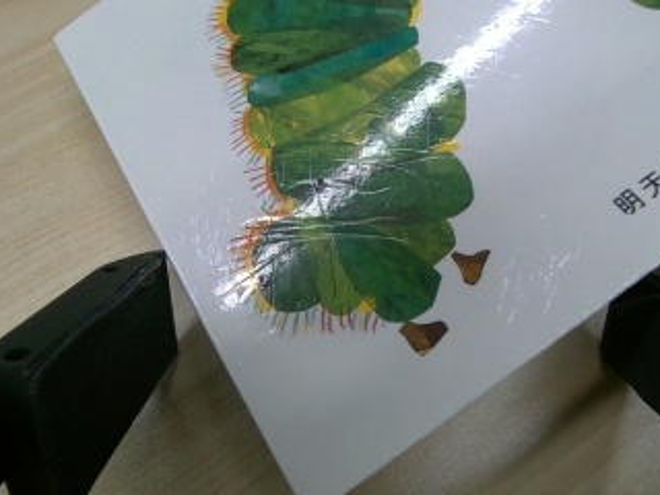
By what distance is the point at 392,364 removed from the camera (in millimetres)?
76

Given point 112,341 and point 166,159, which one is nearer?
point 112,341

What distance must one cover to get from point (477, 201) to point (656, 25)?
1.85 inches

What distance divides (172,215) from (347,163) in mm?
37

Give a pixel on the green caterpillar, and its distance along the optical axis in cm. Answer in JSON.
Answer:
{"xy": [347, 176], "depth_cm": 8.7}

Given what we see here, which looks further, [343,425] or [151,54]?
[151,54]

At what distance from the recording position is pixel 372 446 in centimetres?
7.3

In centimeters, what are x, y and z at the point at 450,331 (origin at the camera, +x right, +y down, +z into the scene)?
(2.1, 1.4, 7.5)

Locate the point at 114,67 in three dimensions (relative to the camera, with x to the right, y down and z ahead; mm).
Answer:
(-52, -44, 110)

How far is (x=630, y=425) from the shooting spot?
0.089 meters

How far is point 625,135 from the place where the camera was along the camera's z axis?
0.076 meters

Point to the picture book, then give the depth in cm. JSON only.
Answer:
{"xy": [533, 133], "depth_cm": 8.1}

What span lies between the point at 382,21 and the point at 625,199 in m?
0.060

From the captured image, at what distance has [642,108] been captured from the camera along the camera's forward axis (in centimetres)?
7.7

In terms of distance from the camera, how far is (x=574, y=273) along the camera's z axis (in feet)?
0.239

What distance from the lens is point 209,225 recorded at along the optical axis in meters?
0.091

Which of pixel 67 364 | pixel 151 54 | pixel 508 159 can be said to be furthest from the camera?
pixel 151 54

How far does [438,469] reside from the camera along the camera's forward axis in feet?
0.286

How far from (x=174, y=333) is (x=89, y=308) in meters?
0.028
